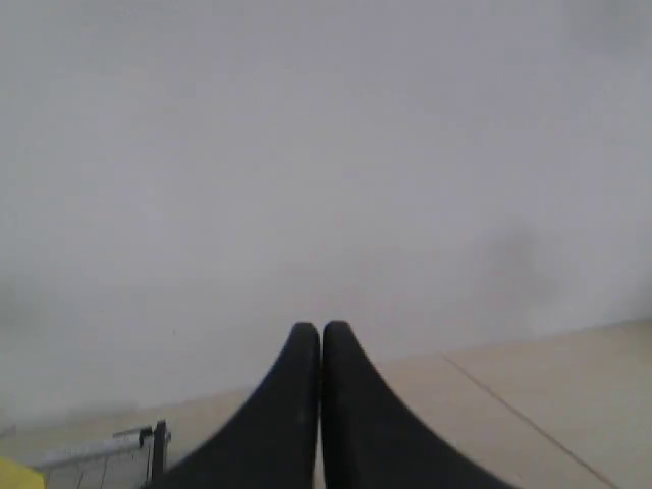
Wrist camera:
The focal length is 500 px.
Input: From the camera, how far is the surface at (208, 229) in meters? Answer in JSON.
Output: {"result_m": 0.651}
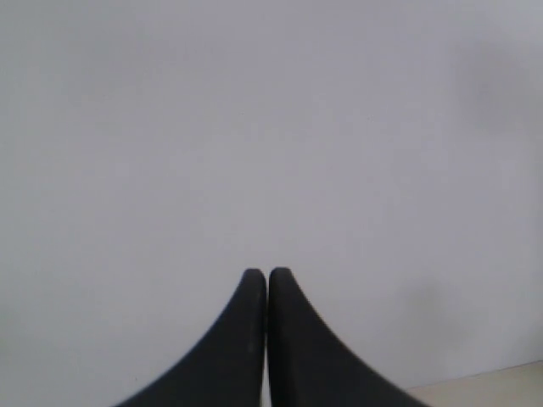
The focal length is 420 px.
Input: From the camera, how far is the surface at (200, 253) in meters? Answer in JSON.
Output: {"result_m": 0.667}
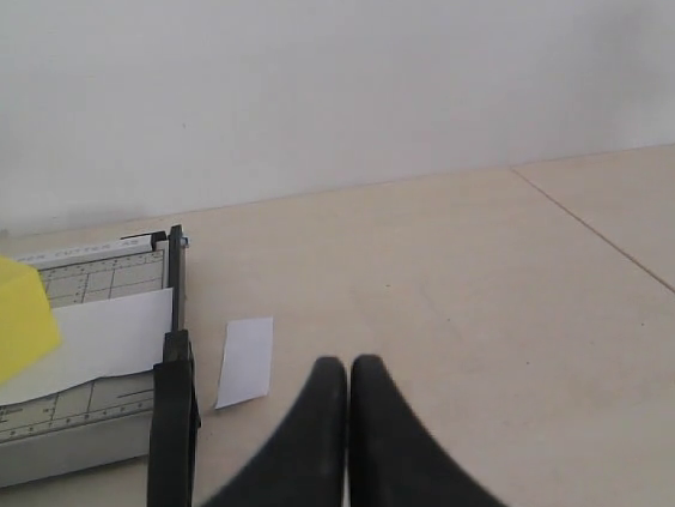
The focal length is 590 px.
Input: From the camera, how far is the surface at (188, 28) in meters? Answer in JSON.
Output: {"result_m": 0.582}
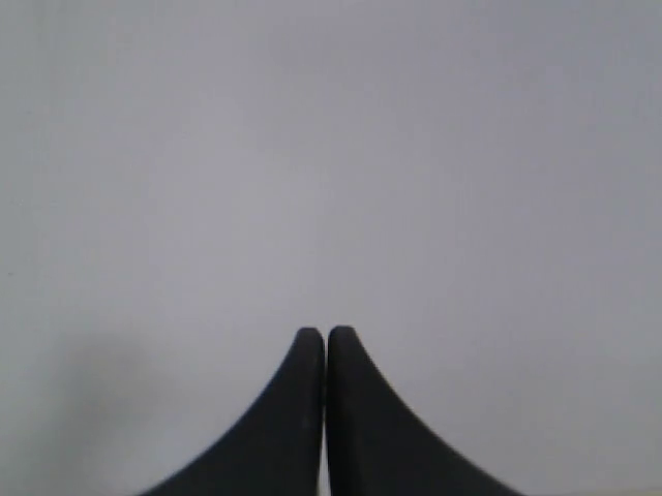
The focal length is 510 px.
Input: From the camera, how far is the surface at (399, 474) in meters? Answer in JSON.
Output: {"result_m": 0.064}
